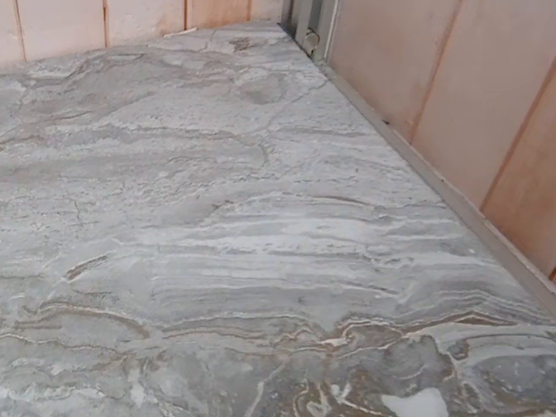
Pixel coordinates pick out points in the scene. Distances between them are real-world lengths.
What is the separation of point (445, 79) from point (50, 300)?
0.274 metres

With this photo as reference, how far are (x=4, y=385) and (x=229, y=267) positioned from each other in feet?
0.384

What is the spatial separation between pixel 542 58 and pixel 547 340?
0.142 m

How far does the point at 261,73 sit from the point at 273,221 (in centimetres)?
14.4

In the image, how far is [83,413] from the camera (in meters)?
0.202

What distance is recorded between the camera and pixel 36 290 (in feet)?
0.798

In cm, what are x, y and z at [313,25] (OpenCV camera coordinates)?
(2.0, -13.1, 48.0)

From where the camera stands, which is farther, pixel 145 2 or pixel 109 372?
pixel 145 2

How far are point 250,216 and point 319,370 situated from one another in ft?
0.299

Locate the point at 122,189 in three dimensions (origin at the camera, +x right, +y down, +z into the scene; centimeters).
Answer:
(-8.7, -1.1, 30.6)

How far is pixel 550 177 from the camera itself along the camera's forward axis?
13.79 inches

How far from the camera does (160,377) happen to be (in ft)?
0.723

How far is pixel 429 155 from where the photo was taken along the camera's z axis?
1.392 ft

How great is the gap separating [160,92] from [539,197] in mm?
222

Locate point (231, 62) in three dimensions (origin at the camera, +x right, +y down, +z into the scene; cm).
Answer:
(-3.7, -9.7, 42.1)

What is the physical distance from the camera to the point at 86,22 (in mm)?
437

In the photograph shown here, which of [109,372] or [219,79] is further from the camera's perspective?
[219,79]

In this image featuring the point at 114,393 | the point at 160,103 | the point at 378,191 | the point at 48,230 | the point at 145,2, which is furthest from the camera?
the point at 145,2

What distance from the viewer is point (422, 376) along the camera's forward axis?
0.793 feet

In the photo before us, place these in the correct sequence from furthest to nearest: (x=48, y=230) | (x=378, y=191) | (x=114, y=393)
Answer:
(x=378, y=191)
(x=48, y=230)
(x=114, y=393)

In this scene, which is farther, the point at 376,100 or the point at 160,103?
the point at 376,100

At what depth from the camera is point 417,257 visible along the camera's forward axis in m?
0.290

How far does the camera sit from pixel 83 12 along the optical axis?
43.3 centimetres
